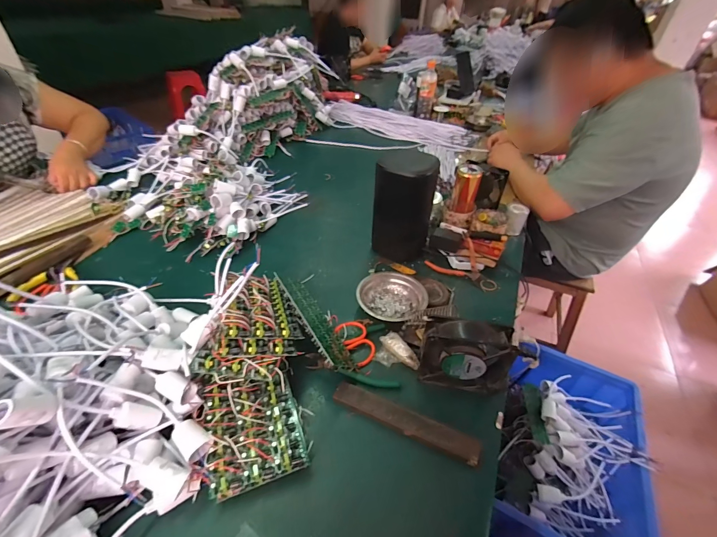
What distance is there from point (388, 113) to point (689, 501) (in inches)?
77.46

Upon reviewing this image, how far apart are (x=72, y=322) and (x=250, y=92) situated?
90.6cm

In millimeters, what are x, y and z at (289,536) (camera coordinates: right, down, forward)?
(-78, 301, 368)

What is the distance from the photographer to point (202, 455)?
0.385 m

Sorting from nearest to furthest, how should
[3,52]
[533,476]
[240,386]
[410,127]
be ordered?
[240,386] < [533,476] < [410,127] < [3,52]

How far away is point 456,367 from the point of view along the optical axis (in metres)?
0.473

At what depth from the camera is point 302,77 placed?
128.4 centimetres

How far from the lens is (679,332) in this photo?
180.7cm

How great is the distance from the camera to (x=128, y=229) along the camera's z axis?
805 millimetres

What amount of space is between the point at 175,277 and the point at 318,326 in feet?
1.274

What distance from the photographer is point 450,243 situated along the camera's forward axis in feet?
2.458

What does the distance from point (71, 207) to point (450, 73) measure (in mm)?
2497

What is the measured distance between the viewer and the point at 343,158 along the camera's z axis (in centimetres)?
155.0

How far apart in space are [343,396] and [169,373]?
23.8 centimetres

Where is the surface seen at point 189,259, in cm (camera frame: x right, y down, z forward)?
(-37.4, -2.1, 72.7)

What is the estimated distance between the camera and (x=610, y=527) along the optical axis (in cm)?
72.7

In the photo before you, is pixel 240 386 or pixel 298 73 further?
pixel 298 73

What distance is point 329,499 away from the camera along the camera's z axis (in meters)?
0.396

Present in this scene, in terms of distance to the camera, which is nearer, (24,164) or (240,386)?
(240,386)

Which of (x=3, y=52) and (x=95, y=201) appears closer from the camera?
(x=95, y=201)

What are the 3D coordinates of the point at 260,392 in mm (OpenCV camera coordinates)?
(-135, 172, 454)

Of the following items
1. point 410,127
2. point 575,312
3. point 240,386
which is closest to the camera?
point 240,386

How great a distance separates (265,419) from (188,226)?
506 millimetres
